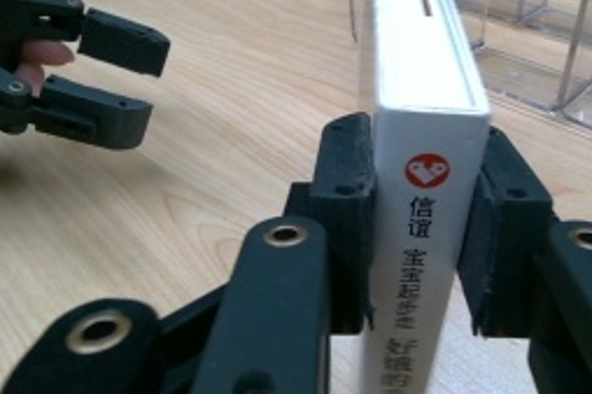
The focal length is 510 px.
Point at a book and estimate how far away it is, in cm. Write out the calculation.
Location: (423, 131)
Opposite edges: (375, 151), (484, 152)
Size in the image = √((484 − 375)² + (152 − 151)²) = 109 px
Real size ≈ 1.7 cm
Depth = focal length × real size / size in the image = 510 × 1.7 / 109 = 8.0 cm
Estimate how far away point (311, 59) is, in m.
0.361
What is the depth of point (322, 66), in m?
0.352
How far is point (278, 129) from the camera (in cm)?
29.3
